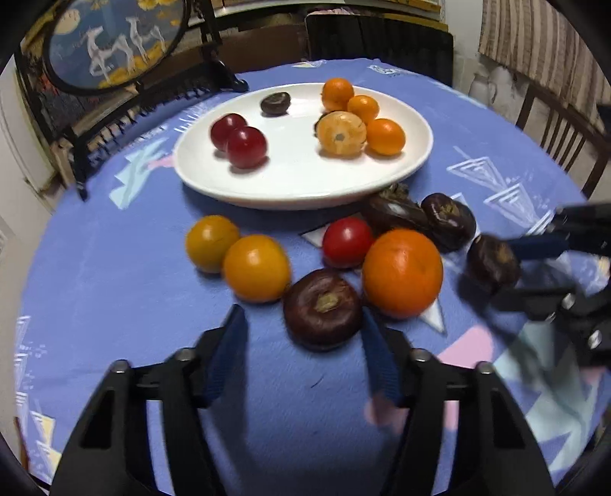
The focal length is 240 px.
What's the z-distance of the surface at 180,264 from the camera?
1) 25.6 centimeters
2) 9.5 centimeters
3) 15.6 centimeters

3

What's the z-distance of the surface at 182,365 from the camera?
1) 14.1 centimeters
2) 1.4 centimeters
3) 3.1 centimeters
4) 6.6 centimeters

4

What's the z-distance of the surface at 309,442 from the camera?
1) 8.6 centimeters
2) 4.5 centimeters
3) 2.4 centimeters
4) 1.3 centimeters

1

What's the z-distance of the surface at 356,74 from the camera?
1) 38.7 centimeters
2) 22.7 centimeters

1

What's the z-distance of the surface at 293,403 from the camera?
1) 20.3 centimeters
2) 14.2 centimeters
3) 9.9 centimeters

3

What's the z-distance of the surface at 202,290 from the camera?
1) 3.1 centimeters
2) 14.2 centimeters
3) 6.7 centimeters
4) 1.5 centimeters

2

